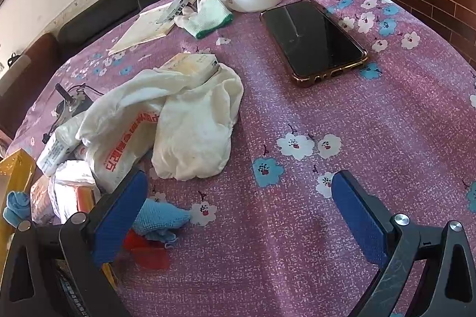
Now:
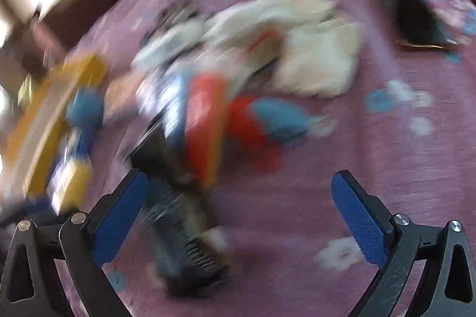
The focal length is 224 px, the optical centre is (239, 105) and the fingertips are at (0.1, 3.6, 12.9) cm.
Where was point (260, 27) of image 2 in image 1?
[126, 113]
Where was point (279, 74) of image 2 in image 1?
[154, 161]
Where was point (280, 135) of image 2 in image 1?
[155, 236]
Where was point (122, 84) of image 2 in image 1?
[39, 184]
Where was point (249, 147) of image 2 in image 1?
[133, 251]
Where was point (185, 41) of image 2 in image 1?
[63, 145]
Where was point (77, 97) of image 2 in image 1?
[8, 199]
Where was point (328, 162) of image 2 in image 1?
[213, 255]
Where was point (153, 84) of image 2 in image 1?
[52, 190]
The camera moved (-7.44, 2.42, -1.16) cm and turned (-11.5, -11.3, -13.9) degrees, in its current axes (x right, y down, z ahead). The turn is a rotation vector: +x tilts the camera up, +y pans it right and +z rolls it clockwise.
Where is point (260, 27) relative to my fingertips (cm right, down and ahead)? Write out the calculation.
Match in image 1: (126, 113)
Lens distortion: too large to triangulate
Estimated depth: about 19.9 cm
Right of the camera: about 1.9 cm
Down from the camera: about -7.3 cm
Offset = (right, down, depth) - fingertips = (1.9, -7.3, 19.9) - (0.1, 3.6, 12.9) = (1.8, -10.9, 7.0) cm
Between the fingers? no
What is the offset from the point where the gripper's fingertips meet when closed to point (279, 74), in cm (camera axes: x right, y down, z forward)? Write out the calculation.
Match in image 1: (154, 161)
Lens distortion: too large to triangulate
Estimated depth: about 19.4 cm
Right of the camera = (x - centre x) * depth / focal length = (279 - 239) * 19.4 / 224 = 3.5 cm
Down from the camera = (y - centre y) * depth / focal length = (74 - 105) * 19.4 / 224 = -2.7 cm
Offset = (right, down, depth) - fingertips = (3.5, -2.7, 19.4) - (0.1, 3.6, 12.9) = (3.4, -6.3, 6.5) cm
Between the fingers? no
